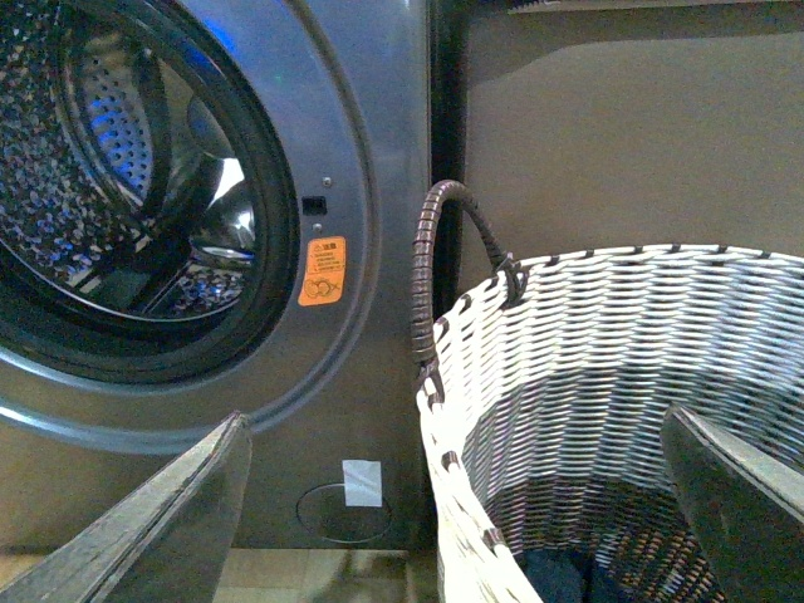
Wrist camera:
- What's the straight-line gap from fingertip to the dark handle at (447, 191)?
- Something like 18.7 cm.
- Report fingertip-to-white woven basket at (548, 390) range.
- I'd put it at 37.6 cm.
